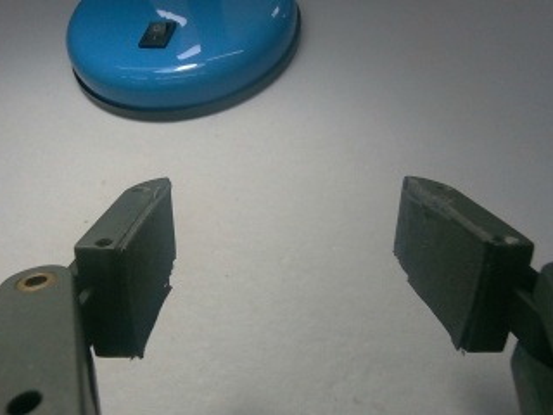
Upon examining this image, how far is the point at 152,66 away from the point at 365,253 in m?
0.138

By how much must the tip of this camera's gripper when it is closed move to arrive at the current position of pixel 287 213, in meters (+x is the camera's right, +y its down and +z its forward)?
(0.001, -0.004, 0.053)

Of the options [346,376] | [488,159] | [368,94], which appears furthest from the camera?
[368,94]

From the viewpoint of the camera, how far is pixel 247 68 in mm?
195

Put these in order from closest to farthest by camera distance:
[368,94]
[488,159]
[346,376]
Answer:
[346,376], [488,159], [368,94]

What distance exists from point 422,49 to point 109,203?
7.43 inches

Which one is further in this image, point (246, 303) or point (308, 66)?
point (308, 66)

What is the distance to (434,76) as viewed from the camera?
0.670ft

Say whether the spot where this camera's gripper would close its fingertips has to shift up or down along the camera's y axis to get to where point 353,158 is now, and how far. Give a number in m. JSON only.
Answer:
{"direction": "up", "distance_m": 0.030}

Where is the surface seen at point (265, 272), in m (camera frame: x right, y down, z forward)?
(-0.005, 0.026, 0.152)

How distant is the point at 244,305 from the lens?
145 millimetres

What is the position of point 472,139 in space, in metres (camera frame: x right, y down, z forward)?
(0.092, -0.032, 0.181)

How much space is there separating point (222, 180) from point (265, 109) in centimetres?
4.9

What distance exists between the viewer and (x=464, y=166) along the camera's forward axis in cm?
17.3

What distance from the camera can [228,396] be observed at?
0.129 m

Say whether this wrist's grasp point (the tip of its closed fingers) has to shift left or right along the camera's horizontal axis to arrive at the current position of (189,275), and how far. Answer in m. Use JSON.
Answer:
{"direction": "left", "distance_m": 0.039}

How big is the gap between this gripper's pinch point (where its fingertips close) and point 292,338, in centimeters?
4.9

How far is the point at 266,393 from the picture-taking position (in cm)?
12.9

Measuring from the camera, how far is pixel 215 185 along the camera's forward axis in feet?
0.577

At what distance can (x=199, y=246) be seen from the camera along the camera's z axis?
16.0 centimetres

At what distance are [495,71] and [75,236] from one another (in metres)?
0.227

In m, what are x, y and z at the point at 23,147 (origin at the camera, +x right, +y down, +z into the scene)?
(-0.138, -0.033, 0.197)

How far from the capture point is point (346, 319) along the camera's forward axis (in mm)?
141

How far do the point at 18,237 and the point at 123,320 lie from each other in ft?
0.434

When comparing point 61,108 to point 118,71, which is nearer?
point 118,71

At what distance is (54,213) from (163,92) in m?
0.080
